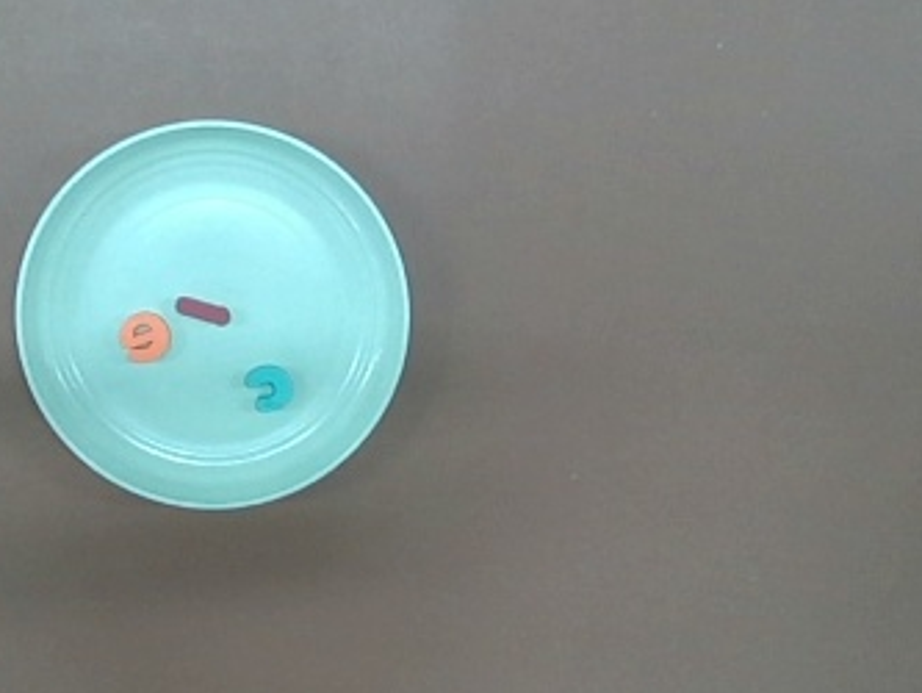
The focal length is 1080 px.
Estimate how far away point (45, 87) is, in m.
0.53
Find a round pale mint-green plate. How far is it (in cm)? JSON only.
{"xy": [225, 214], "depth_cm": 54.8}
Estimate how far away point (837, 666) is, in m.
0.67
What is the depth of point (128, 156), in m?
0.52
